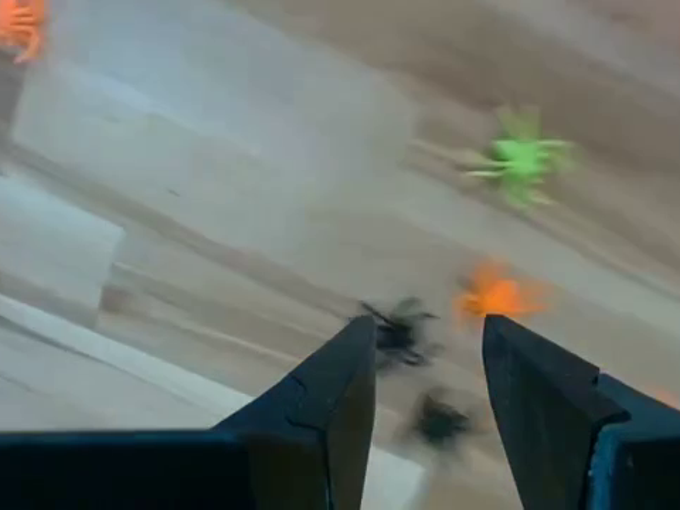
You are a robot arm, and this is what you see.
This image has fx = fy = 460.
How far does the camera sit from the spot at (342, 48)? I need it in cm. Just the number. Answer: 16.1
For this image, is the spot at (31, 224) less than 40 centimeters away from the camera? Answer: Yes
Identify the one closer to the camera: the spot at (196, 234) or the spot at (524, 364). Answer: spot at (524, 364)
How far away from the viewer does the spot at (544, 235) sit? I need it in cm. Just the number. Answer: 16.0
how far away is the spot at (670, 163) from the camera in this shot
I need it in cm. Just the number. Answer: 14.9
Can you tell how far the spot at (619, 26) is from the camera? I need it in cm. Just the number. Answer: 14.5
